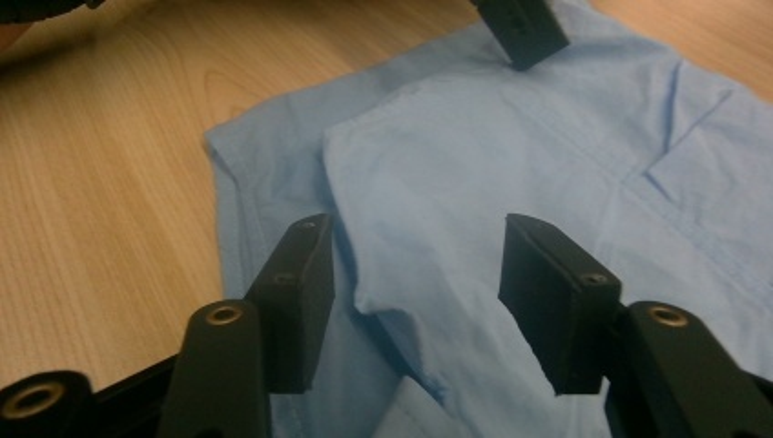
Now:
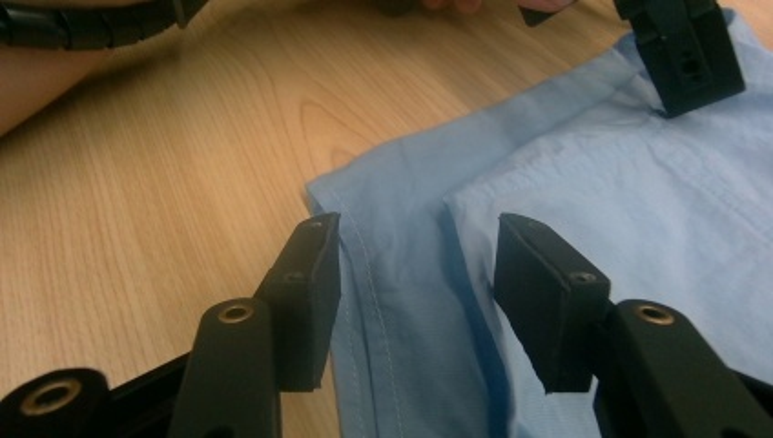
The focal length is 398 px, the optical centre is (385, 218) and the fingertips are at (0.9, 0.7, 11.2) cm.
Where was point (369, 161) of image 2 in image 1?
[258, 112]
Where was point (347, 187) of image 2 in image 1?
[240, 134]
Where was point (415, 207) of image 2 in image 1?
[296, 144]
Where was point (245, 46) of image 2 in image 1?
[157, 28]
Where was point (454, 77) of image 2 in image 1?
[344, 46]
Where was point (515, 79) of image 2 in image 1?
[396, 44]
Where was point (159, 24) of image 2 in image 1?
[66, 4]
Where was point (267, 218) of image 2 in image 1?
[171, 163]
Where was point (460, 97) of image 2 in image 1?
[347, 61]
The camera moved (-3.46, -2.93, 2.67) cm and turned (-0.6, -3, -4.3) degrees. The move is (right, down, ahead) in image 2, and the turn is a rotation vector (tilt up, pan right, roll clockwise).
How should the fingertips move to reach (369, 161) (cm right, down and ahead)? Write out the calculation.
In image 1: (258, 112)
Lens distortion: small
Without the rotation = (258, 112) rotated by (0.6, 3, 4.3) degrees = (289, 101)
Shift in x = 289 - 369 = -80 px
Pixels from centre = 289 - 385 = -96 px
Depth = (focal length * move right - pixels from centre * move ahead) / shift = (398 * (-3.46) - (-96) * 2.67) / (-80) = (-1377.08 - (-256.32)) / (-80) = -1120.76 / (-80) = 14.0 cm
Right of the camera = (x - centre x) * depth / focal length = (369 - 385) * 14.0 / 398 = -0.6 cm
Down from the camera = (y - centre y) * depth / focal length = (161 - 218) * 14.0 / 398 = -2.0 cm
From the fingertips = (right, down, depth) - fingertips = (-0.6, -2.0, 14.0) - (0.9, 0.7, 11.2) = (-1.5, -2.7, 2.8) cm
Would the fingertips close on that exact spot? no
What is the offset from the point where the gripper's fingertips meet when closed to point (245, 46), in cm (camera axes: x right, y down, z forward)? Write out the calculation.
In image 1: (157, 28)
Lens distortion: small
Without the rotation = (157, 28) rotated by (0.6, 3, 4.3) degrees = (197, 13)
Shift in x = 197 - 245 = -48 px
Pixels from centre = 197 - 385 = -188 px
Depth = (focal length * move right - pixels from centre * move ahead) / shift = (398 * (-3.46) - (-188) * 2.67) / (-48) = (-1377.08 - (-501.96)) / (-48) = -875.12 / (-48) = 18.2 cm
Right of the camera = (x - centre x) * depth / focal length = (245 - 385) * 18.2 / 398 = -6.4 cm
Down from the camera = (y - centre y) * depth / focal length = (46 - 218) * 18.2 / 398 = -7.9 cm
From the fingertips = (right, down, depth) - fingertips = (-6.4, -7.9, 18.2) - (0.9, 0.7, 11.2) = (-7.3, -8.6, 7.0) cm
Would the fingertips close on that exact spot? no
